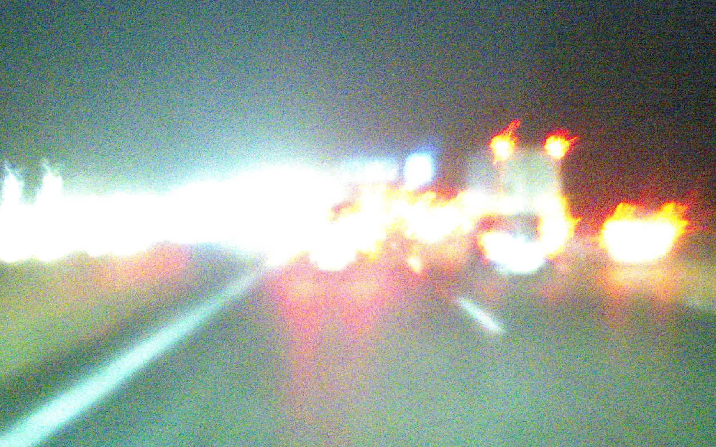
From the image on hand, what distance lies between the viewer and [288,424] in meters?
9.57

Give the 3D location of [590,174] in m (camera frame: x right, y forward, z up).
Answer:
(9.36, 56.68, 1.95)

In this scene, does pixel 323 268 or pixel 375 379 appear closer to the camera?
pixel 375 379

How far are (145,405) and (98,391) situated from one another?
0.91m

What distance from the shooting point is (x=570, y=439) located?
9367 millimetres

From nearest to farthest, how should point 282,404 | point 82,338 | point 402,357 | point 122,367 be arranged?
1. point 282,404
2. point 122,367
3. point 402,357
4. point 82,338

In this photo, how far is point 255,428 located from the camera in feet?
32.1

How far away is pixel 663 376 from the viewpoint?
1305cm

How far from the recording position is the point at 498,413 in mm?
10623

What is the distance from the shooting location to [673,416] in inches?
404

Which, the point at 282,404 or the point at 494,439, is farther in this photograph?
the point at 282,404

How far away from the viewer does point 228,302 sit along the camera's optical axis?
21903 millimetres

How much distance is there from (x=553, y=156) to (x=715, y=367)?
43.7 metres

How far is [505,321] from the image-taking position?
18.7 metres

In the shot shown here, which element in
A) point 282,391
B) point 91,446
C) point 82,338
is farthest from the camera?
point 82,338

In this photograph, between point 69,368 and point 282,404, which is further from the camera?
point 69,368

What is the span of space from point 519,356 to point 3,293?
5.14m

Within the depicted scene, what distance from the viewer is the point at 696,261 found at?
3489 centimetres

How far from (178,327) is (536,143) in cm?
4097

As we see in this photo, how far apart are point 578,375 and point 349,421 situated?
3303 mm

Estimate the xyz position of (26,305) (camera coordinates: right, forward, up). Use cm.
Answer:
(-319, 1357, -79)

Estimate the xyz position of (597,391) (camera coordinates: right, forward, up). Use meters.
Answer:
(2.02, 11.83, -1.41)

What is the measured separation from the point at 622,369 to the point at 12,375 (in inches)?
221
